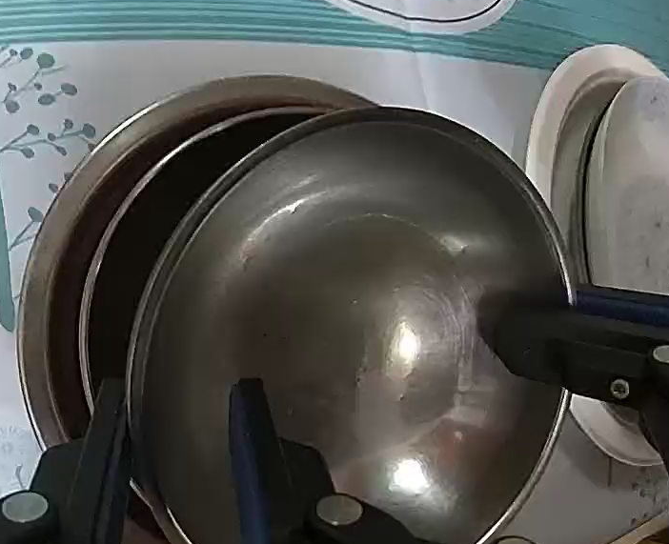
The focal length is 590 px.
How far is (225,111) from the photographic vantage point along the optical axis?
160 millimetres

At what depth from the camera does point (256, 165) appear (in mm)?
123

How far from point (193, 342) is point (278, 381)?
24 millimetres

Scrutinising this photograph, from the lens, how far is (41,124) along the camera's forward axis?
0.185 meters

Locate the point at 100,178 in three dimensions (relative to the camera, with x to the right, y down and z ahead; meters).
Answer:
(-0.060, -0.024, 0.142)

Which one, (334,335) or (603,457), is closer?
(334,335)

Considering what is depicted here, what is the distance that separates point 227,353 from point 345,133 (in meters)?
0.057

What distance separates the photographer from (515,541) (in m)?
0.078

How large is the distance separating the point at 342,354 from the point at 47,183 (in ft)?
0.392

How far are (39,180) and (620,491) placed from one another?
327 millimetres

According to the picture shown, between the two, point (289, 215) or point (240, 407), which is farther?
point (289, 215)

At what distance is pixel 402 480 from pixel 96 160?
117 mm

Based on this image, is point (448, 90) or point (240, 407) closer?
point (240, 407)

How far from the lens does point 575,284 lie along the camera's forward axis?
14.9cm

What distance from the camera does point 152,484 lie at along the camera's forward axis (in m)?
0.115

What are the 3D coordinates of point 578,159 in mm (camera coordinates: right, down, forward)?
(123, -52, 269)

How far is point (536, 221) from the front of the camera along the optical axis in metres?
0.149

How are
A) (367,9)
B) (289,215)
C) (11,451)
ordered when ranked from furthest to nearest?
(367,9), (11,451), (289,215)

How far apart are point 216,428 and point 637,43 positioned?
372 millimetres

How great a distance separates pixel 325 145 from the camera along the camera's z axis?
0.433 ft

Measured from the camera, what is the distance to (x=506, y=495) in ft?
0.485

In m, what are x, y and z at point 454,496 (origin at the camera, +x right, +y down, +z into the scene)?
(0.035, 0.060, 0.149)

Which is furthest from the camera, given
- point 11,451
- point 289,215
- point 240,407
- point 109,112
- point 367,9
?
point 367,9
